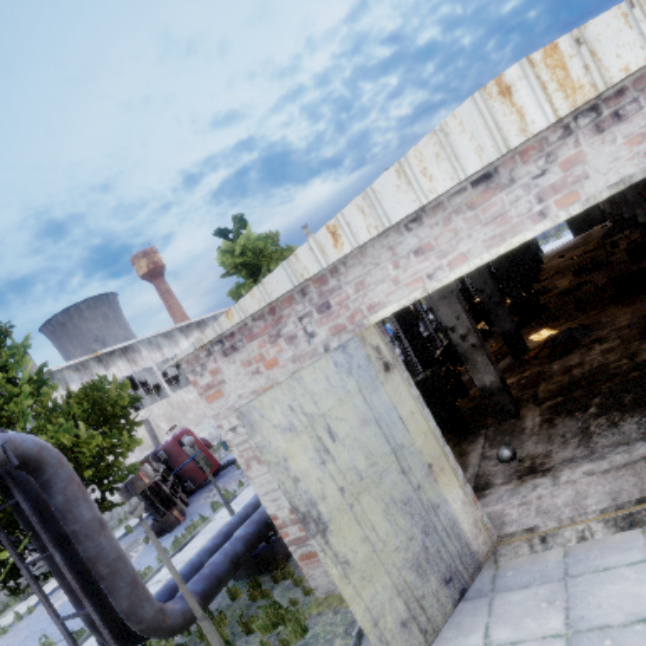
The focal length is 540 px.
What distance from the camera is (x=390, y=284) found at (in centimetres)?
771

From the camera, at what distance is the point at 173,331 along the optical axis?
139 feet

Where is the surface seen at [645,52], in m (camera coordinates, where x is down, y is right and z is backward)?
(-2.72, 3.30, -5.99)

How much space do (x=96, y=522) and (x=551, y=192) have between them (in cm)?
829

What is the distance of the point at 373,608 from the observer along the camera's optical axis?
603 centimetres

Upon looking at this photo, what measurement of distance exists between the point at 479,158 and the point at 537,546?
17.5 feet

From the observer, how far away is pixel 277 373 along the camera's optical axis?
28.5 ft

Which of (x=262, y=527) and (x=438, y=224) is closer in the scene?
(x=438, y=224)

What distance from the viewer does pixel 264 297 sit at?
8.21m

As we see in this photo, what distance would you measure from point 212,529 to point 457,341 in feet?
36.5

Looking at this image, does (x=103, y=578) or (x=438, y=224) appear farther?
(x=103, y=578)

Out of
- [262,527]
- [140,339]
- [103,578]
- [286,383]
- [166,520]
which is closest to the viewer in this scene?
[286,383]

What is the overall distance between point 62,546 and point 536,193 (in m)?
9.18

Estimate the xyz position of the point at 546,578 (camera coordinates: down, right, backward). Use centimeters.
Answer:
(335, 292, -675)

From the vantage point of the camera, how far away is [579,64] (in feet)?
20.4

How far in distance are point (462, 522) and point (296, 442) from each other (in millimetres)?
3054

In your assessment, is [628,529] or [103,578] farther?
[103,578]

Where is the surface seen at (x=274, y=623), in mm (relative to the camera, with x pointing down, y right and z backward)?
(5382, -874, -8997)

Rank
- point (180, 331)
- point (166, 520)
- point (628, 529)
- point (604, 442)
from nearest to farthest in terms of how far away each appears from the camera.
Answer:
1. point (628, 529)
2. point (604, 442)
3. point (166, 520)
4. point (180, 331)

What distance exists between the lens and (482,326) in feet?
70.9

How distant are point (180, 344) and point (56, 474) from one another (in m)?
34.6

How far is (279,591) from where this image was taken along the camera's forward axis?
34.3 ft

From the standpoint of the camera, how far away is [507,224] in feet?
23.0
